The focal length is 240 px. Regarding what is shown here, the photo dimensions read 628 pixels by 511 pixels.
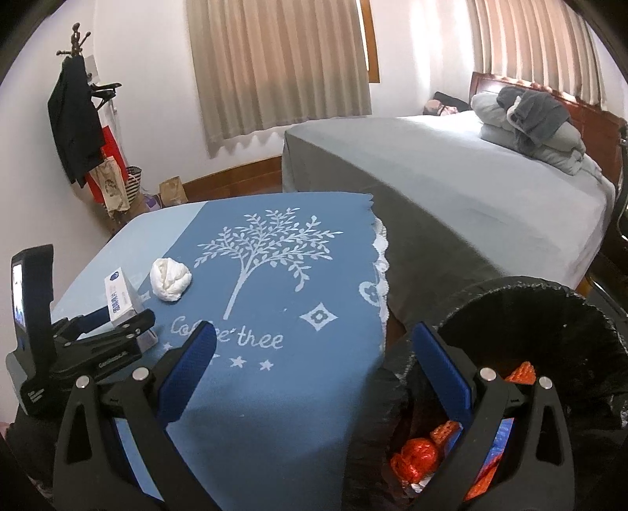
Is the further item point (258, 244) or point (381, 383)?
point (258, 244)

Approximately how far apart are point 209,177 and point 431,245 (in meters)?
1.991

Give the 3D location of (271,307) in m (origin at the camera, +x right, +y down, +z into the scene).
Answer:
(-0.044, 0.049, 0.235)

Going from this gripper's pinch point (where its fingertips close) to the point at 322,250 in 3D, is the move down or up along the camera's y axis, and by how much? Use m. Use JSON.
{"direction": "up", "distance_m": 0.045}

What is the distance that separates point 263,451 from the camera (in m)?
0.126

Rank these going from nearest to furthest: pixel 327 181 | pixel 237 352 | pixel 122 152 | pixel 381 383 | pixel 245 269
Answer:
pixel 381 383 → pixel 237 352 → pixel 245 269 → pixel 327 181 → pixel 122 152

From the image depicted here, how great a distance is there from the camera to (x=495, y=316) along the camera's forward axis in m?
0.185

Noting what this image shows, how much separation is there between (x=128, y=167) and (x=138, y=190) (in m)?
0.212

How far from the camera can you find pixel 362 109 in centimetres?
191.9

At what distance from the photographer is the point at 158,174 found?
171.6cm

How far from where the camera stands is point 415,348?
0.105 meters

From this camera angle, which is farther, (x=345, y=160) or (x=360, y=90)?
(x=360, y=90)

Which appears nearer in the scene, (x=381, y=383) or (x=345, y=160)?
(x=381, y=383)

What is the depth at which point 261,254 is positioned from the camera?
0.303 metres

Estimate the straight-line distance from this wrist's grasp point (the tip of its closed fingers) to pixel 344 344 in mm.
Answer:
77

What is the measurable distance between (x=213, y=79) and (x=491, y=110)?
197.5 cm

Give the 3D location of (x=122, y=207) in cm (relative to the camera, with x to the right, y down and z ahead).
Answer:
(-118.3, -30.8, 109.7)

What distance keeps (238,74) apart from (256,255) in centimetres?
192.2

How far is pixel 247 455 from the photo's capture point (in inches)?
4.85

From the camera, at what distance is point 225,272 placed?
0.935 feet

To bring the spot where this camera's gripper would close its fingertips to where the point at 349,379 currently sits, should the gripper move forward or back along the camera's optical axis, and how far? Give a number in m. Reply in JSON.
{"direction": "forward", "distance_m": 0.038}

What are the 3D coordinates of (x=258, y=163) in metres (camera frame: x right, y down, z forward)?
(-0.517, -0.850, 2.011)

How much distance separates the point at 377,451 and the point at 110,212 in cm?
159.9

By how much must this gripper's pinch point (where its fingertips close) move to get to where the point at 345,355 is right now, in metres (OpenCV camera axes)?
(0.024, 0.043, 0.056)

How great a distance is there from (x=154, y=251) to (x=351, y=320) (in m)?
0.349

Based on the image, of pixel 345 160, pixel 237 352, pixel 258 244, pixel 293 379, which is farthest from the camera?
pixel 345 160

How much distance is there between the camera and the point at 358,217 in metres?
0.350
